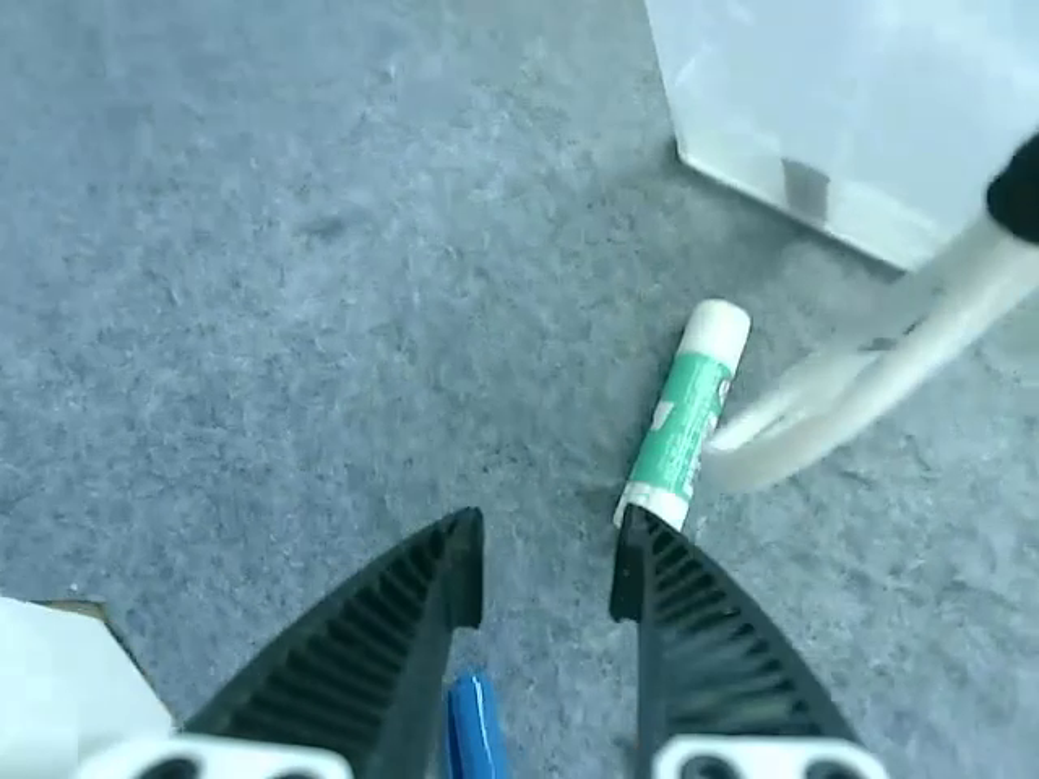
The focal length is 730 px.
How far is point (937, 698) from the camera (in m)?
0.203
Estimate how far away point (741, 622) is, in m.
0.098
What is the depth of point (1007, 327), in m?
0.255
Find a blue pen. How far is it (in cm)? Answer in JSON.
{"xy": [473, 732], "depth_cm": 19.3}
